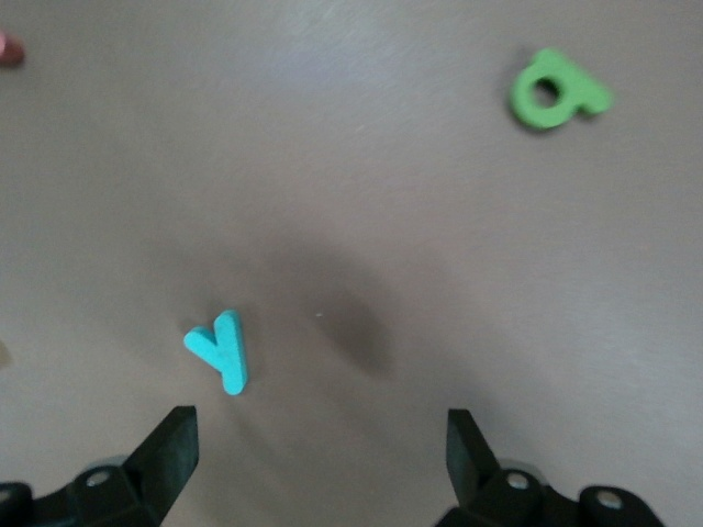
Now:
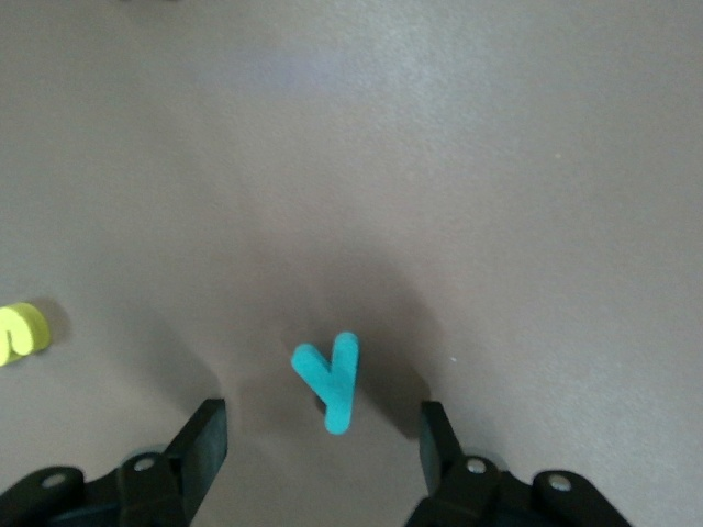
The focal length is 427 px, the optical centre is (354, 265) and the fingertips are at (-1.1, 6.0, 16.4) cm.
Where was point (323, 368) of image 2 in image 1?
[211, 343]
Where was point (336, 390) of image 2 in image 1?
[225, 358]
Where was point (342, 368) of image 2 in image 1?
[225, 340]
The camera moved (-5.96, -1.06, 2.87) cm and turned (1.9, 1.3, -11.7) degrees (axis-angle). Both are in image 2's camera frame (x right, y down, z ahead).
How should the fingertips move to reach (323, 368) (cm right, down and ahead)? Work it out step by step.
Match in image 1: (211, 343)
Lens distortion: small
Without the rotation = (211, 343) rotated by (-1.9, -1.3, 11.7) degrees = (185, 326)
Shift in x = 185 - 323 = -138 px
Pixels from centre = 185 - 354 = -169 px
Depth = (focal length · move right - pixels from centre · move ahead) / shift = (427 · (-5.96) - (-169) · 2.87) / (-138) = (-2544.92 - (-485.03)) / (-138) = -2059.89 / (-138) = 14.9 cm
Right of the camera = (x - centre x) · depth / focal length = (323 - 354) · 14.9 / 427 = -1.1 cm
Down from the camera = (y - centre y) · depth / focal length = (368 - 265) · 14.9 / 427 = 3.6 cm
Offset = (right, down, depth) - fingertips = (-1.1, 3.6, 14.9) - (-1.1, 6.0, 16.4) = (0.0, -2.4, -1.5) cm
Is that point where the fingertips would close? no
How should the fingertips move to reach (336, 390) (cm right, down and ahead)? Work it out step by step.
Match in image 1: (225, 358)
Lens distortion: small
Without the rotation = (225, 358) rotated by (-1.9, -1.3, 11.7) degrees = (196, 344)
Shift in x = 196 - 336 = -140 px
Pixels from centre = 196 - 354 = -158 px
Depth = (focal length · move right - pixels from centre · move ahead) / shift = (427 · (-5.96) - (-158) · 2.87) / (-140) = (-2544.92 - (-453.46)) / (-140) = -2091.46 / (-140) = 14.9 cm
Right of the camera = (x - centre x) · depth / focal length = (336 - 354) · 14.9 / 427 = -0.6 cm
Down from the camera = (y - centre y) · depth / focal length = (390 - 265) · 14.9 / 427 = 4.4 cm
Offset = (right, down, depth) - fingertips = (-0.6, 4.4, 14.9) - (-1.1, 6.0, 16.4) = (0.5, -1.6, -1.5) cm
Is that point where the fingertips would close? maybe
